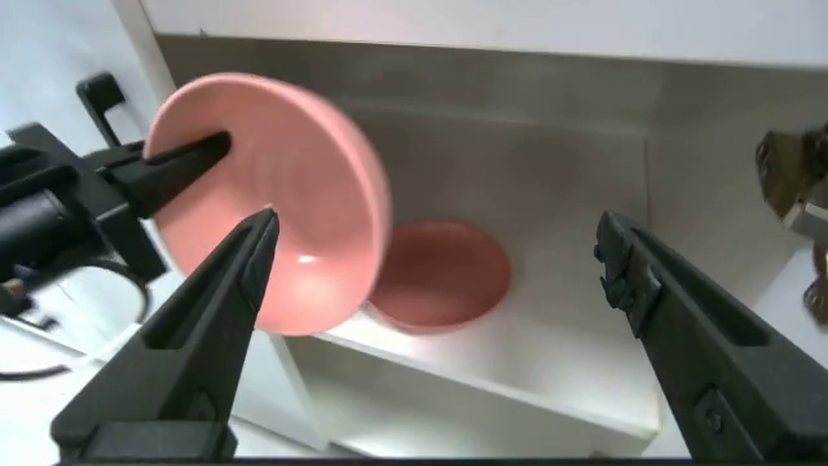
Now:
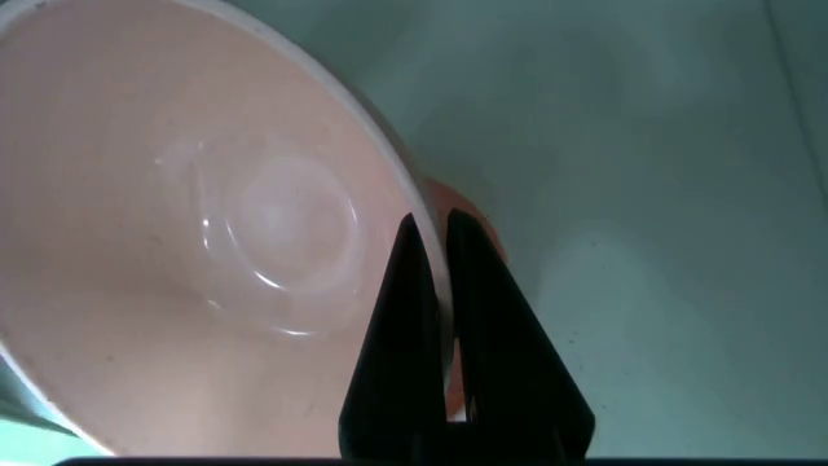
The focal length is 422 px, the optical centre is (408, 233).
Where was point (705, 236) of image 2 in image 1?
[596, 265]
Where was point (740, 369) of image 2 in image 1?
[601, 311]
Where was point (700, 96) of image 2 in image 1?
[604, 208]
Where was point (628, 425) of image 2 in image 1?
[557, 327]
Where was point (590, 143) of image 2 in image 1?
[551, 223]
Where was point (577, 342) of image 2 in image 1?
[539, 299]
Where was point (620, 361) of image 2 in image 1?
[556, 306]
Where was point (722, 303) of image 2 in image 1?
[599, 289]
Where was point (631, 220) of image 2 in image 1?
[567, 257]
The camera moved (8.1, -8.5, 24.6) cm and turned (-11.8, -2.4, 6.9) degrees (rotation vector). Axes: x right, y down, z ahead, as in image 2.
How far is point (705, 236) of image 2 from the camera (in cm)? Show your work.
Match in image 1: (596, 265)
Lens distortion: small
Without the rotation = (596, 265) rotated by (11.8, 2.4, -6.9) degrees = (617, 153)
Shift in x = 617 − 705 = -88 px
Pixels from centre = 617 − 408 = 209 px
Depth = (focal length × move right − pixels from centre × move ahead) ÷ shift = (422 × 8.1 − 209 × 24.6) ÷ (-88) = (3418.2 − 5141.4) ÷ (-88) = -1723.2 ÷ (-88) = 19.6 cm
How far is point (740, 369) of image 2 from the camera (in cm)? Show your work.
Match in image 1: (601, 311)
Lens distortion: small
Without the rotation = (601, 311) rotated by (11.8, 2.4, -6.9) degrees = (623, 199)
Shift in y = 199 − 369 = -170 px
Pixels from centre = 199 − 233 = -34 px
Depth = (focal length × move down − pixels from centre × move ahead) ÷ shift = (422 × (-8.5) − (-34) × 24.6) ÷ (-170) = (-3587 − (-836.4)) ÷ (-170) = -2750.6 ÷ (-170) = 16.2 cm
